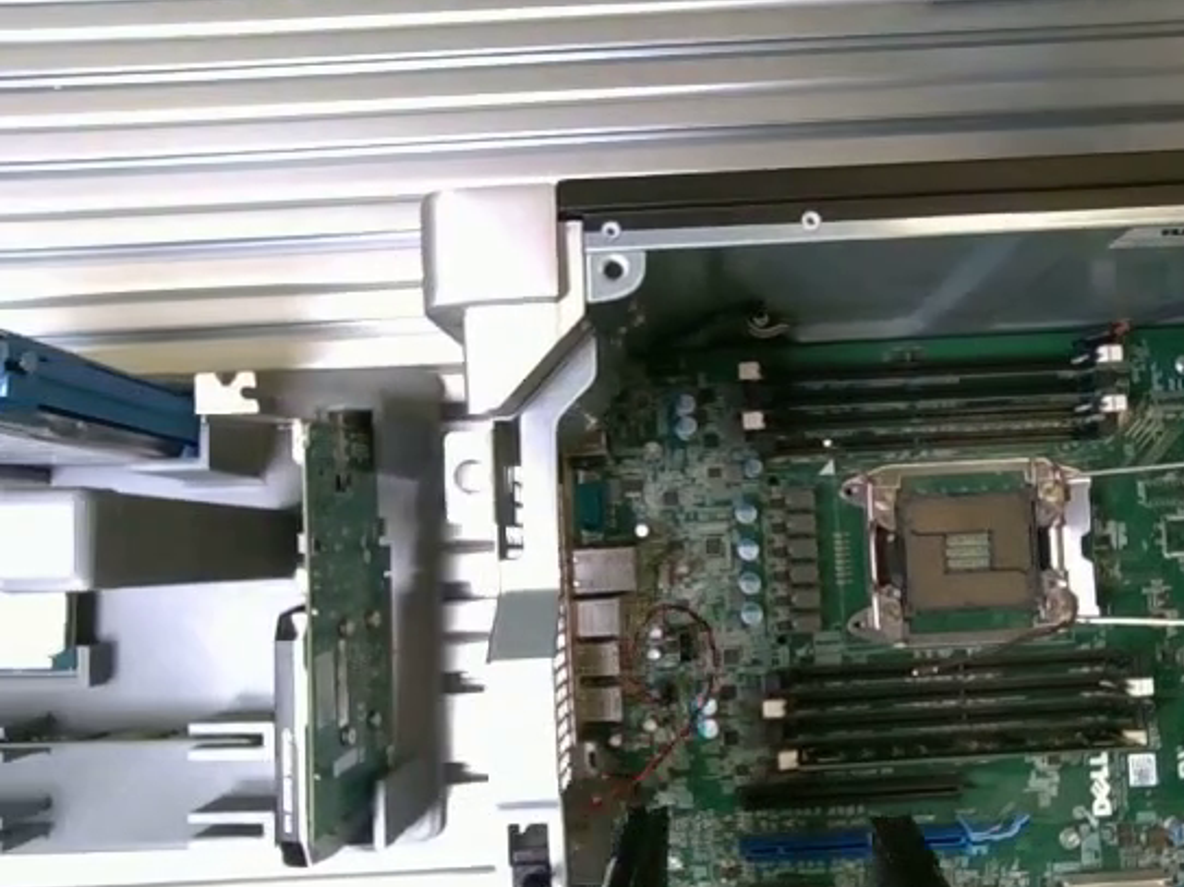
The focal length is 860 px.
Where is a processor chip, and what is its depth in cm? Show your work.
Pixel: (967, 543)
Edge pixels: (903, 555), (1033, 549)
Size in pixels = √((1033 − 903)² + (555 − 549)²) = 130 px
True size ≈ 5.5 cm
Distance from the camera = focal length × true size ÷ size in pixels = 860 × 5.5 ÷ 130 = 36.4 cm
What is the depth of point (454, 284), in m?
0.21
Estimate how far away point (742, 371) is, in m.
0.35
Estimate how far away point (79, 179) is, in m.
0.39
